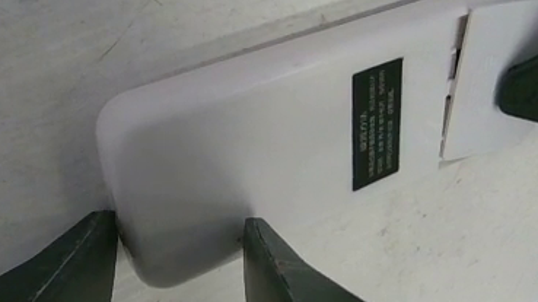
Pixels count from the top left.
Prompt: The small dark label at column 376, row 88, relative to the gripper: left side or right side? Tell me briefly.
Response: It's right for the small dark label at column 376, row 88.

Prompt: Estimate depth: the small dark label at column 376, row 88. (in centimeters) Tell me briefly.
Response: About 15cm.

